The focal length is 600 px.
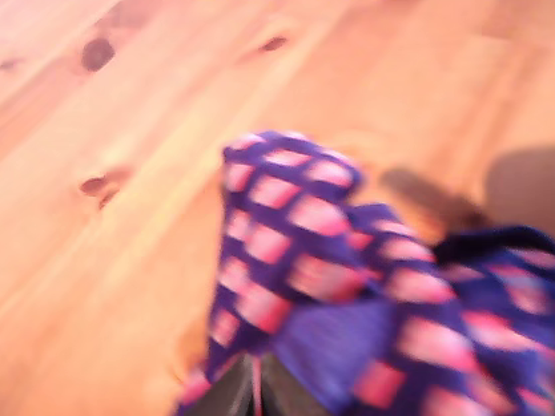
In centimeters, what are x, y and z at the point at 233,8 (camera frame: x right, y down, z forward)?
(-3.5, -15.9, 49.0)

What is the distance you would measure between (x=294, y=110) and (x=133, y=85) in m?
0.126

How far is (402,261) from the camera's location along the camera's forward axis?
233mm

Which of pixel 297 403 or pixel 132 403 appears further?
pixel 132 403

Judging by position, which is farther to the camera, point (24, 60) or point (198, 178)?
point (24, 60)

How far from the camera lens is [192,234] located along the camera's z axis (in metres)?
0.336

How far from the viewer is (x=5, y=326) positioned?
0.308 m

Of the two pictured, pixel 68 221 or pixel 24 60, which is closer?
pixel 68 221

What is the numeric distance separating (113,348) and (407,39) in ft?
0.946

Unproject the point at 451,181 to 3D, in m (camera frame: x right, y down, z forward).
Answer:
(0.095, -0.014, 0.338)

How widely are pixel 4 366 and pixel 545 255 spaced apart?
0.850 ft

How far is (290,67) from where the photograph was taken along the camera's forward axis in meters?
0.429

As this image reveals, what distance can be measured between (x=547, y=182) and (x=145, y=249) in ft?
0.715

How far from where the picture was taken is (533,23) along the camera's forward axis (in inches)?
16.61

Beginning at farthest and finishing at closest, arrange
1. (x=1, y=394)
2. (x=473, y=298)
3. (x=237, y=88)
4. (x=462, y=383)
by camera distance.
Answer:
(x=237, y=88), (x=1, y=394), (x=473, y=298), (x=462, y=383)

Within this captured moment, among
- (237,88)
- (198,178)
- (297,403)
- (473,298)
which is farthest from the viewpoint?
(237,88)

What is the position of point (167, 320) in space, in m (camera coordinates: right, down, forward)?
(-0.056, 0.057, 0.299)

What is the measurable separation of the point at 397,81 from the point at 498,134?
0.253 feet

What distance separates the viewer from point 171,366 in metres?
0.281

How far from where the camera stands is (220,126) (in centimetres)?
39.6

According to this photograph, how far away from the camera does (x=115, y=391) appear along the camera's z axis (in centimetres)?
27.5

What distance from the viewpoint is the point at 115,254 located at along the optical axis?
333 millimetres

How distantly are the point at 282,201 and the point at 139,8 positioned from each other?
0.313 metres
